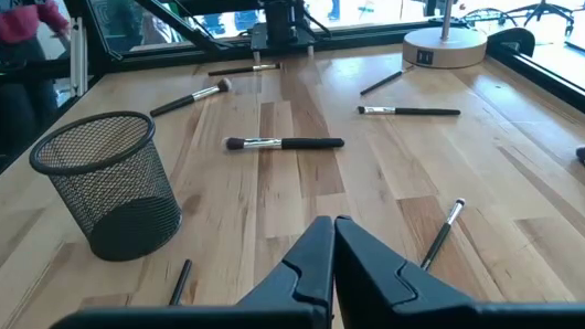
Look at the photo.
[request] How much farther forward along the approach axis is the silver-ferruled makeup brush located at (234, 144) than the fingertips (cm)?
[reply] 31.8 centimeters
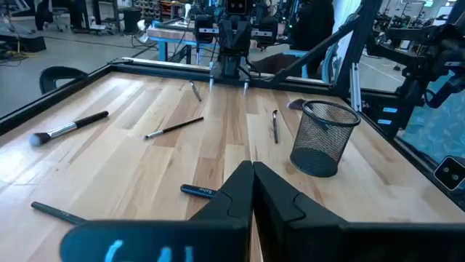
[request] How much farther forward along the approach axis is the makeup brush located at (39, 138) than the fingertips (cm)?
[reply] 24.0 centimeters
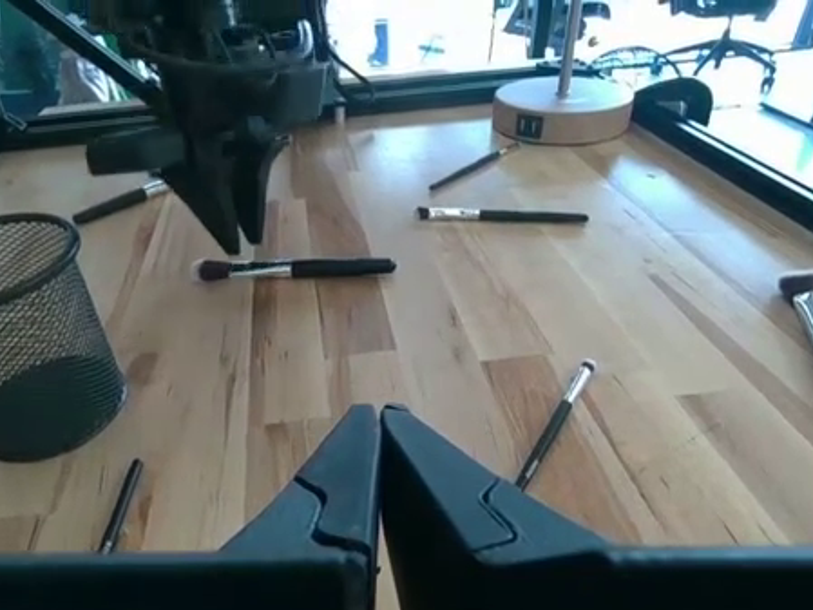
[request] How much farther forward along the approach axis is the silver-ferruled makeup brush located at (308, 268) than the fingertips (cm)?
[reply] 31.1 centimeters
